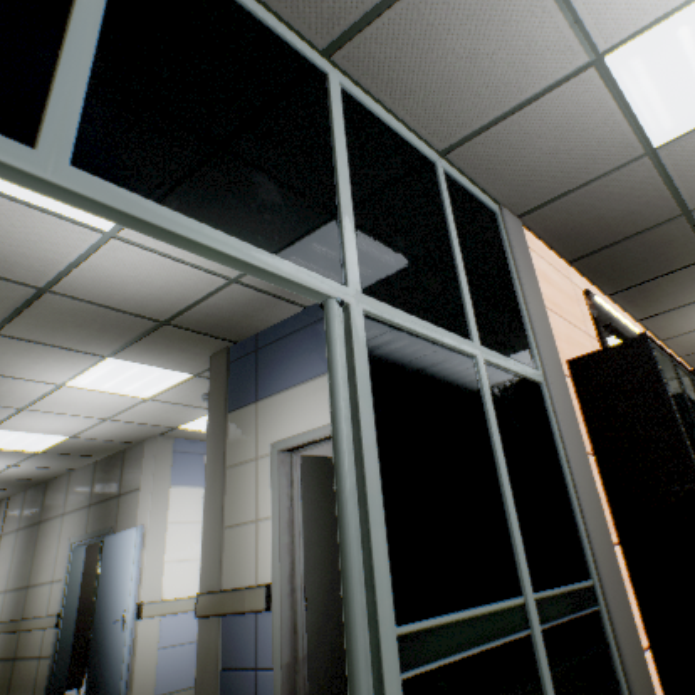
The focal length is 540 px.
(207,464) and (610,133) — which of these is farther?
(207,464)

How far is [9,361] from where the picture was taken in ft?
18.0

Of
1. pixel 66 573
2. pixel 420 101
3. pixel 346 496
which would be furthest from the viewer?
pixel 66 573

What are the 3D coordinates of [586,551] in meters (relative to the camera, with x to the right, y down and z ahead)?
(1.24, 1.03, 2.84)

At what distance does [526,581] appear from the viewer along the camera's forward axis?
7.50 ft

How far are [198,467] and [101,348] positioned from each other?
396cm

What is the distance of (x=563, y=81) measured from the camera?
8.69ft

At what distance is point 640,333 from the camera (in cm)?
552

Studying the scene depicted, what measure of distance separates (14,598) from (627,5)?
12.2 metres

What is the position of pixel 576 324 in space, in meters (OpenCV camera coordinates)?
(1.81, -0.19, 4.11)

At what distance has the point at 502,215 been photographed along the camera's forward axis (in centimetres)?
363

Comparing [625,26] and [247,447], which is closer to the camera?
[625,26]

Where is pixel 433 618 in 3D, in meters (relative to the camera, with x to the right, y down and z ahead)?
(0.28, 0.84, 1.83)

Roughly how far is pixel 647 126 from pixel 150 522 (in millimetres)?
7727

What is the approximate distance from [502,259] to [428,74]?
4.44 feet

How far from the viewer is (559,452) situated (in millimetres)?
3028

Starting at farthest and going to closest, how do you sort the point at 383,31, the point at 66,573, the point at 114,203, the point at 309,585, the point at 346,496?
the point at 66,573 → the point at 309,585 → the point at 383,31 → the point at 346,496 → the point at 114,203

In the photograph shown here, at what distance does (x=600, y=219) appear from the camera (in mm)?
3896

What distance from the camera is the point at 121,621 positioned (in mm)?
7603

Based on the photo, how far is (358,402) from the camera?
1.85 metres

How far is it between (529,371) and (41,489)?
1055 centimetres

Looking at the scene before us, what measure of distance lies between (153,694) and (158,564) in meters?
1.43

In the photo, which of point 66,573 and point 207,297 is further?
point 66,573
